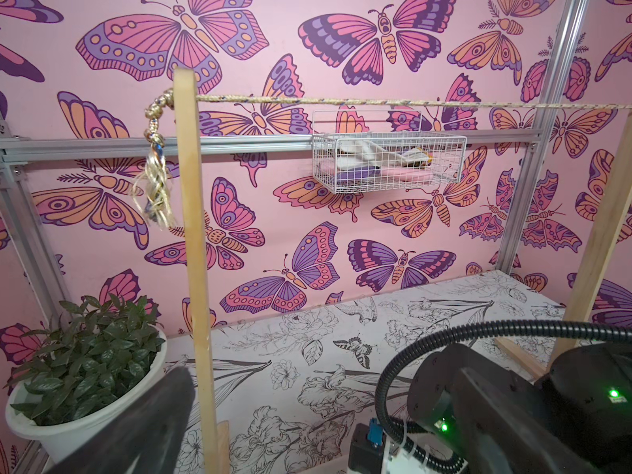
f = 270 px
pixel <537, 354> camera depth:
21.9 inches
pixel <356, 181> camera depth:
18.5 inches
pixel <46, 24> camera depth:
15.7 inches
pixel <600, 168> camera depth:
24.3 inches
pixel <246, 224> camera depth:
23.5 inches
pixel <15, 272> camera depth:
18.2 inches
